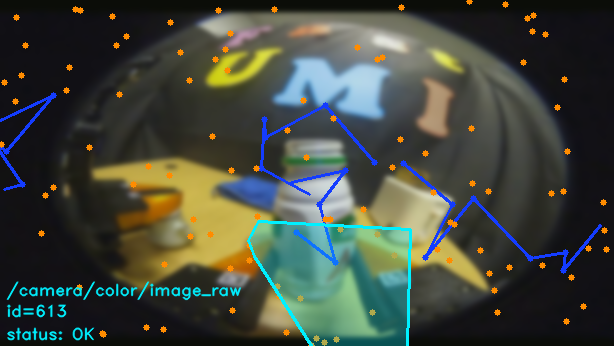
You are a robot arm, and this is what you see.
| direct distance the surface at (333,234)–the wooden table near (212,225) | 0.240 meters |
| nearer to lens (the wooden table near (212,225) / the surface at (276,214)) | the surface at (276,214) |
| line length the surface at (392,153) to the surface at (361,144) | 0.107 meters |
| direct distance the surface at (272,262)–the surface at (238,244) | 0.137 meters |
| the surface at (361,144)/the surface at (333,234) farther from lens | the surface at (361,144) |
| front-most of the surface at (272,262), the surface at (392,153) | the surface at (272,262) |
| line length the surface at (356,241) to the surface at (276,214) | 0.081 meters |
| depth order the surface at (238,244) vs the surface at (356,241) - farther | the surface at (238,244) |
